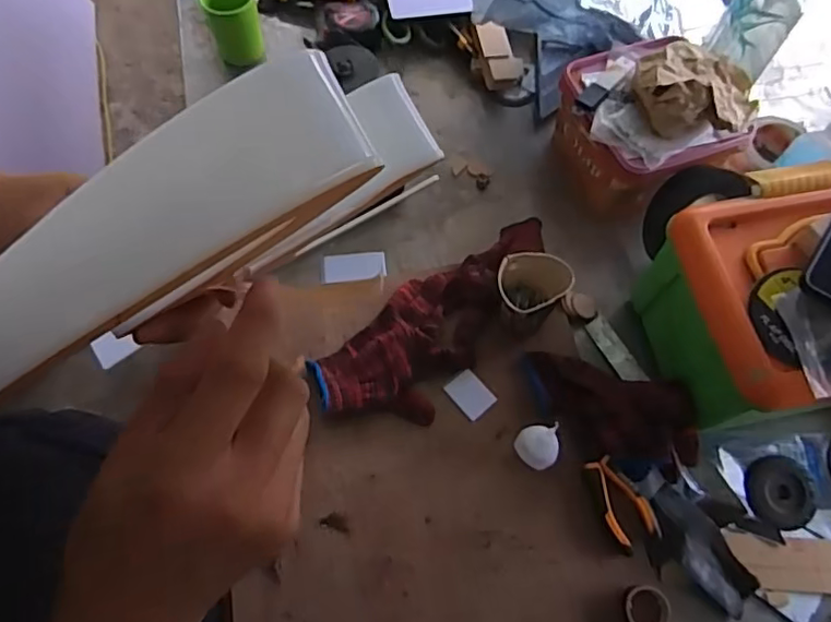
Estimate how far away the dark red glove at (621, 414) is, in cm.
68.5
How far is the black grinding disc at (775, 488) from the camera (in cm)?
68.3
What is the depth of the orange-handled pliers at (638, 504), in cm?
65.4
